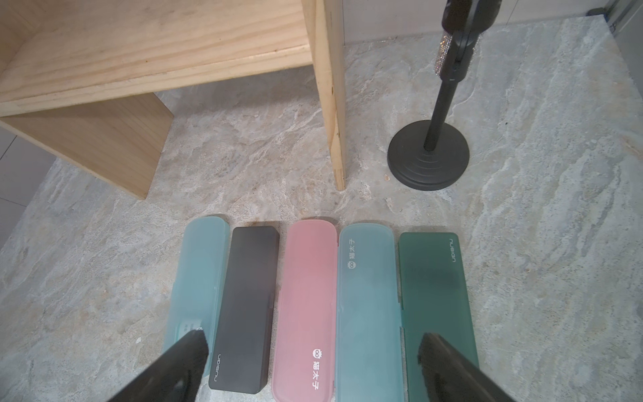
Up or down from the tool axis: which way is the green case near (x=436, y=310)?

Down.

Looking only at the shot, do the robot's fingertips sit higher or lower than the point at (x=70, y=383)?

Higher.

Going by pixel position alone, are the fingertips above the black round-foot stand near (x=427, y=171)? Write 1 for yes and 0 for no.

0.

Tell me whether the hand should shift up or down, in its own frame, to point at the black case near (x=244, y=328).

Down.

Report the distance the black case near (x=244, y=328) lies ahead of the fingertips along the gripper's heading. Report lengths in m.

Approx. 0.14 m.

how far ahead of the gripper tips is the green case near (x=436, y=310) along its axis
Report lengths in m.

Approx. 0.12 m.

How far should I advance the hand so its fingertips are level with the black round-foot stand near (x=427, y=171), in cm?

Approx. 26 cm.

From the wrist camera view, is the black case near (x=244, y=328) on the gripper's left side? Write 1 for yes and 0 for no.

1

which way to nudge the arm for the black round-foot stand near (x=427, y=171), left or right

Right.

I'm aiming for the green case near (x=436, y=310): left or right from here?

Right.

